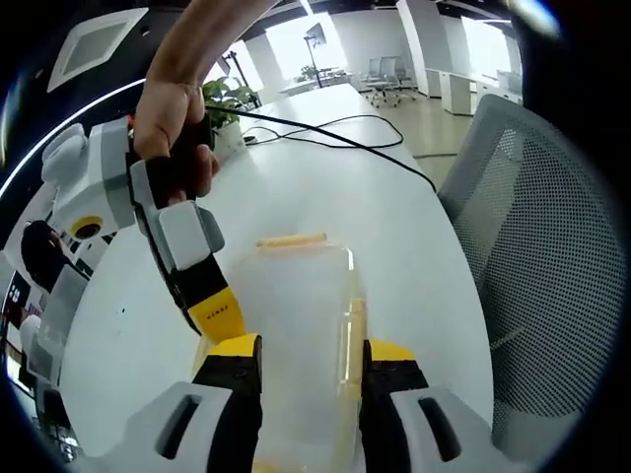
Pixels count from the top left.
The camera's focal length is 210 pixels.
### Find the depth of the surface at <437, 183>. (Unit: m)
1.46

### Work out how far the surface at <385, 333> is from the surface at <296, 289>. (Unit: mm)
107

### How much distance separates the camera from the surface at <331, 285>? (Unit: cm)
22

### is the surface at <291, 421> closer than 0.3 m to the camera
yes

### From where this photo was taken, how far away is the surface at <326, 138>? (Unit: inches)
19

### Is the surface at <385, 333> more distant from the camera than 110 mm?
yes

